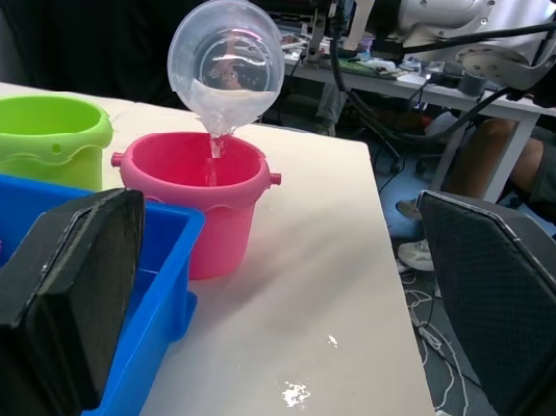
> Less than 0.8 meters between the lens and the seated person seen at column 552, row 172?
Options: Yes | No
No
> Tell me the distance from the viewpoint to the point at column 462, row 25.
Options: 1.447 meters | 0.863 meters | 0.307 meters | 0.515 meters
0.307 meters
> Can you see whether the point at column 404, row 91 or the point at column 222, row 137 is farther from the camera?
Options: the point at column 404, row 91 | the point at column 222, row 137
the point at column 404, row 91
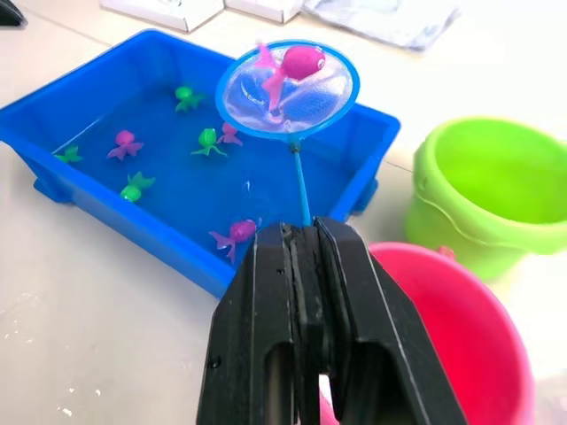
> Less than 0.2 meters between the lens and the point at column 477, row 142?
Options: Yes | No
No
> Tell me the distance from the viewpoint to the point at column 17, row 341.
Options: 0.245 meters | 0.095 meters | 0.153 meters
0.245 meters
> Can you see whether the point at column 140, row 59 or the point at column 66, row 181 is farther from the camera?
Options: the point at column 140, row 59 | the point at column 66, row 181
the point at column 140, row 59
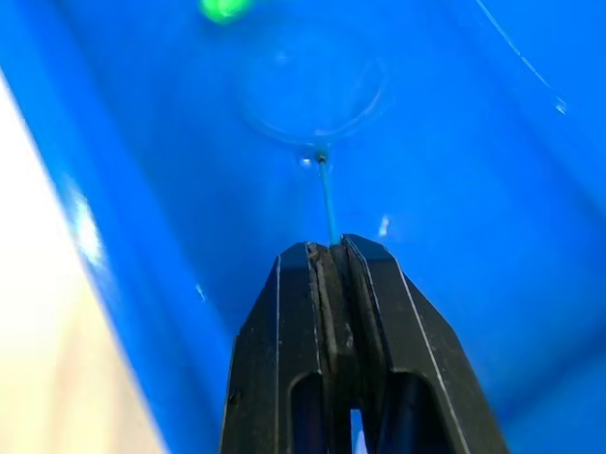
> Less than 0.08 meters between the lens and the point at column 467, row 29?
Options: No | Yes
No
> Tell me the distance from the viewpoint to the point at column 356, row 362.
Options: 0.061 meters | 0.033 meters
0.061 meters
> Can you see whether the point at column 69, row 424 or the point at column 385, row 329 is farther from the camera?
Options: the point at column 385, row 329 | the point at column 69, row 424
the point at column 69, row 424
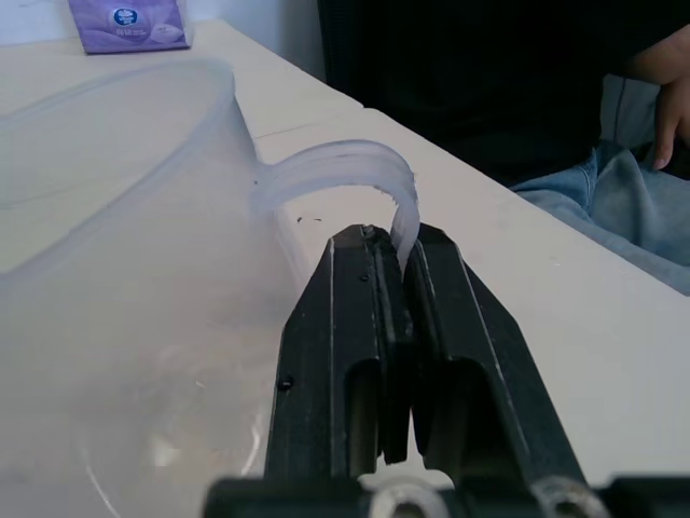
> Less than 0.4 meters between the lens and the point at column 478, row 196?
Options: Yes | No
Yes
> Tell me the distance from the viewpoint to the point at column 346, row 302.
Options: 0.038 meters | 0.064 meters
0.064 meters
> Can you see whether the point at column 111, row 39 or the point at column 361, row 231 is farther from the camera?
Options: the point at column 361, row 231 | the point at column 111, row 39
the point at column 111, row 39
